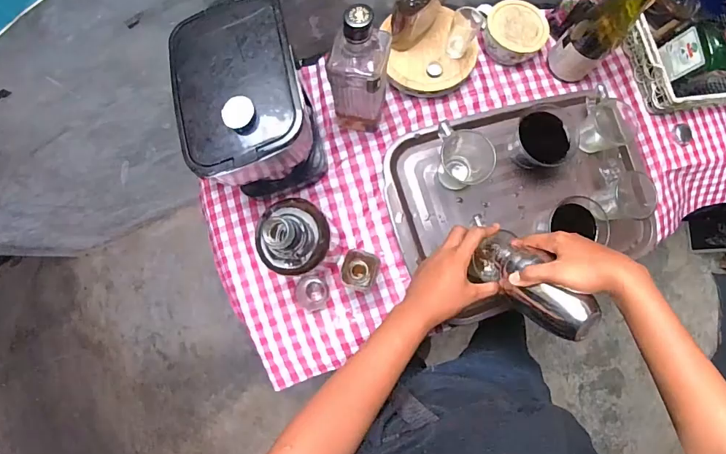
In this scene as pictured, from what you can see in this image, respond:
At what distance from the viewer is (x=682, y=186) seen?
2.186 feet

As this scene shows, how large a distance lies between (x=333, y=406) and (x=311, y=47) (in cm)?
53.8

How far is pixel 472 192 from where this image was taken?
0.68 metres

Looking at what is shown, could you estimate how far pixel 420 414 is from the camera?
40.0 centimetres

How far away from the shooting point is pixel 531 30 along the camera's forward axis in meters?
0.62

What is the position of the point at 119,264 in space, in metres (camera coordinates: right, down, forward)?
(-0.850, 0.093, 1.385)

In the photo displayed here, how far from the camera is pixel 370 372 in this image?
0.45 metres

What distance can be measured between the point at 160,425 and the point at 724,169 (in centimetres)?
176.9

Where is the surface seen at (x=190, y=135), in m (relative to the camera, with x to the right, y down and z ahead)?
(-0.186, -0.098, 0.444)

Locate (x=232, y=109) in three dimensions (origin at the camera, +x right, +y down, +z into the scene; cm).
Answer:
(-13.2, -11.5, 42.2)

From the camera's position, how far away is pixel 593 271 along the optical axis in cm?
41.5

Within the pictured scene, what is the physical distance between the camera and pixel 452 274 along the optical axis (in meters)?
0.52

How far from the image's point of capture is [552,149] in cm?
59.3

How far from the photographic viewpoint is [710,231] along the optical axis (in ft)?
3.78

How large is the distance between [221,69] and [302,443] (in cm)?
38.0
